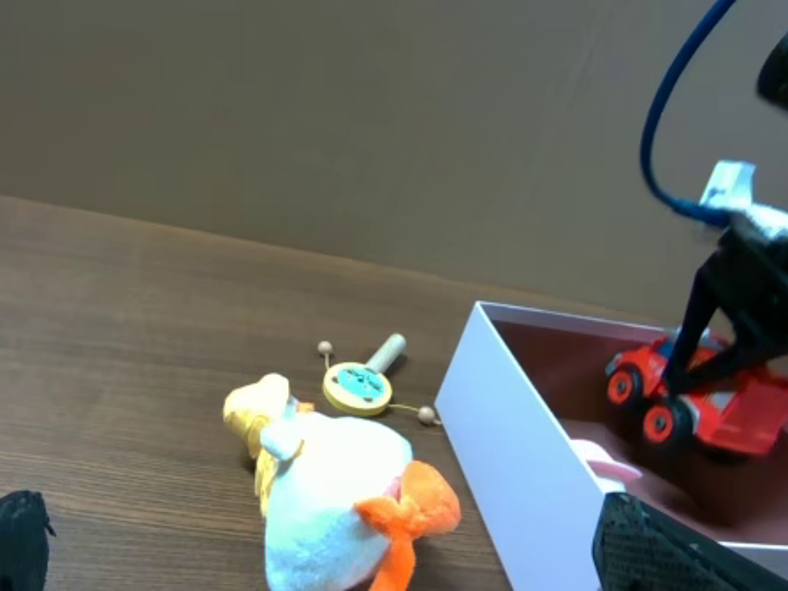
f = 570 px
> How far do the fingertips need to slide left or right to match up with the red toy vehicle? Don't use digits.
Two hundred forty-five millimetres to the right.
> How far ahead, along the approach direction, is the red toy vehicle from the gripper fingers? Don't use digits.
Two hundred six millimetres.
